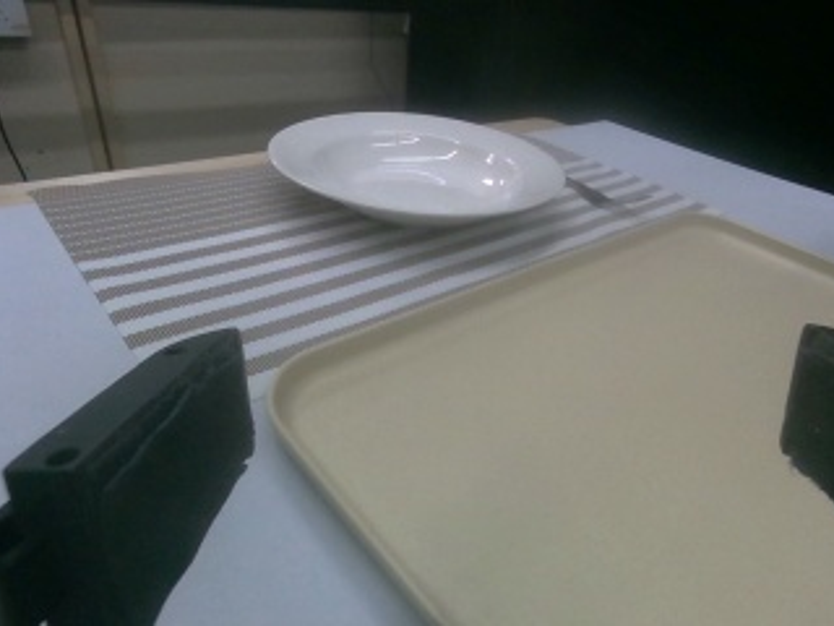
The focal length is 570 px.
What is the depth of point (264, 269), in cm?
32.2
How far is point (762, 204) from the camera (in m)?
0.521
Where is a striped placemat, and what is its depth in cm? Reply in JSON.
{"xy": [207, 251], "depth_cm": 33.1}
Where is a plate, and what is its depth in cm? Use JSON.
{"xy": [426, 170], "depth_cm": 46.9}
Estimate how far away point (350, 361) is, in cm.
25.6
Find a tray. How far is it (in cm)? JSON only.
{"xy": [530, 431], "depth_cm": 23.5}
